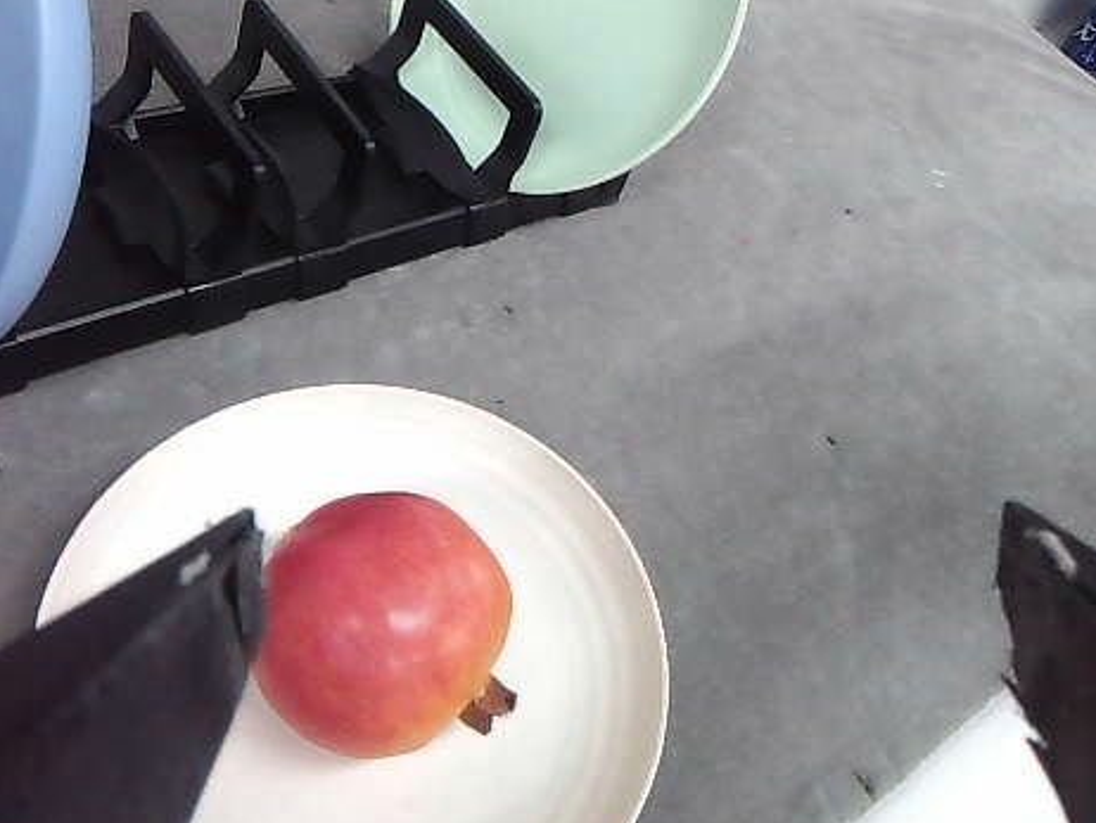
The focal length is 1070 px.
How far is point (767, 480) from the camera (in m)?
0.497
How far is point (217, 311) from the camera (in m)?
0.446
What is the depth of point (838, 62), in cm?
79.2
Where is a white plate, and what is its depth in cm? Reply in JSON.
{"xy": [563, 769], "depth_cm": 36.4}
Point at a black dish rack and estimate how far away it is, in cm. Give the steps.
Position in the image: (335, 198)
Edge pixels: (141, 13), (237, 319)
Apparent span = sqrt((237 - 141)**2 + (319 - 13)**2) = 321 px
Real span ~ 13.2 cm
Depth = focal length * real span / apparent span = 1070 * 13.2 / 321 = 44.0 cm
